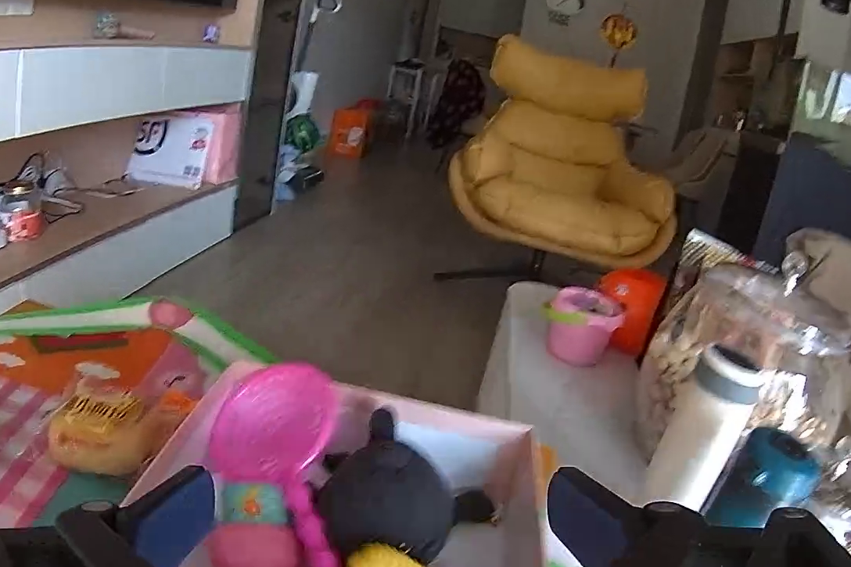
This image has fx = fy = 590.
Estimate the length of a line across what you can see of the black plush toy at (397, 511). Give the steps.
True span: about 7.0 cm
Edge pixels: (339, 461), (441, 549)
Apparent span = sqrt((441 - 339)^2 + (549 - 461)^2) = 135 px
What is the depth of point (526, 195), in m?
1.71
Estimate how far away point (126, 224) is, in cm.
153.2
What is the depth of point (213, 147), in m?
1.90
